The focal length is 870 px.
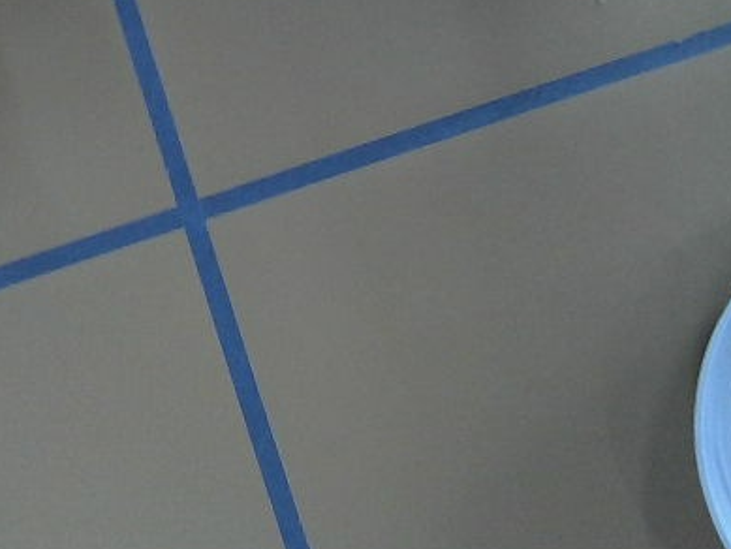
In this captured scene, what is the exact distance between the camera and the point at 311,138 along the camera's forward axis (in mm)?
408

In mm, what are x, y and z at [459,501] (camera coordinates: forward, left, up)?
(408, -43, -104)

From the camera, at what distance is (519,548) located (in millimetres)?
410

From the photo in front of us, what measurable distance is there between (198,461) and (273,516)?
0.140ft

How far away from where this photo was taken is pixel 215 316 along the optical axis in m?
0.403

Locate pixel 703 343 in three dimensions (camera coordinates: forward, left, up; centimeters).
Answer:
(42.1, -15.6, -3.2)

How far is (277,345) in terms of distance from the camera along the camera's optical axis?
40.4 cm

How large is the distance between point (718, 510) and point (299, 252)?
0.213 metres

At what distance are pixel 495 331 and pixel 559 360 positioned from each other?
0.032 m

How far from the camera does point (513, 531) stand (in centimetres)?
41.0

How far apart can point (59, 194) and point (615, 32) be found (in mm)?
273

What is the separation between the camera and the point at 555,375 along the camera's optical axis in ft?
1.357

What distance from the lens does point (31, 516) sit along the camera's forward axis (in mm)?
394

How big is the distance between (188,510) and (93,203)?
14.9 cm

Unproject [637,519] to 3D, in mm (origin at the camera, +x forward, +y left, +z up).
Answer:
(415, -124, -112)

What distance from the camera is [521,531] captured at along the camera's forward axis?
410mm

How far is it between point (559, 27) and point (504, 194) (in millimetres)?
84

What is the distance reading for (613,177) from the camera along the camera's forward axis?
419 millimetres
